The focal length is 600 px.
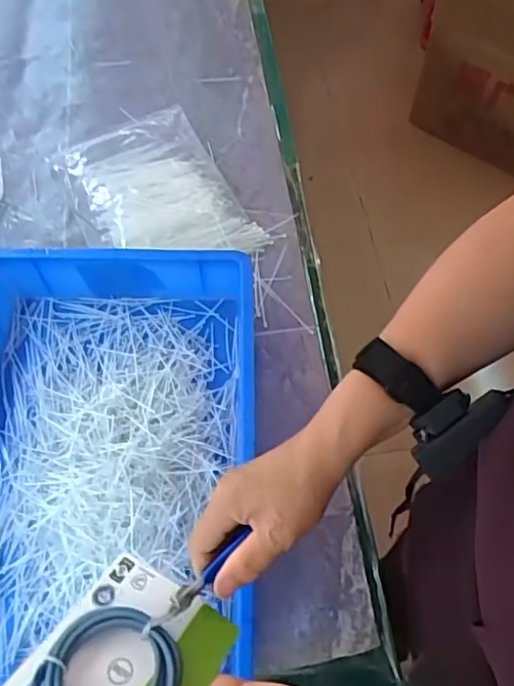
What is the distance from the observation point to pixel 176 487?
55.7 cm

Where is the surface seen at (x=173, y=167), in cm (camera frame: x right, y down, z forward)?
(-10.6, -22.2, 76.2)

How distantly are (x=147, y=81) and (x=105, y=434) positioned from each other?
0.55 meters

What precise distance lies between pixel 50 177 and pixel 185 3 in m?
0.38

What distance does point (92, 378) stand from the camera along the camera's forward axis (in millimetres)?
623

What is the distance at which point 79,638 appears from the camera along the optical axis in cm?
36.2

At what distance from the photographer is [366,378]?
38.8cm

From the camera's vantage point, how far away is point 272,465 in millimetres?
395

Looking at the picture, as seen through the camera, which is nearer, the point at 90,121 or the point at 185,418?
the point at 185,418

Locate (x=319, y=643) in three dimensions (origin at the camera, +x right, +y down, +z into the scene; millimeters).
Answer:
(56, 269, 527)

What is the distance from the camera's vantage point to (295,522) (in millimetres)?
372

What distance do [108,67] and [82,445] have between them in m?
0.59

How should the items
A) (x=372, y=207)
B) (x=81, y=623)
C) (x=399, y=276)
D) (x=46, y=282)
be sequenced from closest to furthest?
1. (x=81, y=623)
2. (x=46, y=282)
3. (x=372, y=207)
4. (x=399, y=276)

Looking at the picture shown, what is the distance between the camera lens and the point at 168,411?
595 mm

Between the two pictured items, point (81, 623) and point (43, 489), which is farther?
point (43, 489)

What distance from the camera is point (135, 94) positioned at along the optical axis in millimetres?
843

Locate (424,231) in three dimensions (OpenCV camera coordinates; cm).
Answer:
(54.5, -36.3, 194.4)

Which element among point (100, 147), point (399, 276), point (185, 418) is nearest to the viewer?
point (185, 418)

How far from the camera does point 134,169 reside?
76.4 cm

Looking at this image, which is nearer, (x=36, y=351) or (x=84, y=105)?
(x=36, y=351)

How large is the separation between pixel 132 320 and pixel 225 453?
0.19 meters

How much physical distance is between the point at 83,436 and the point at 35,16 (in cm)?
70.5

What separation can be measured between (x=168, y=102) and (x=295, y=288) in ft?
1.09
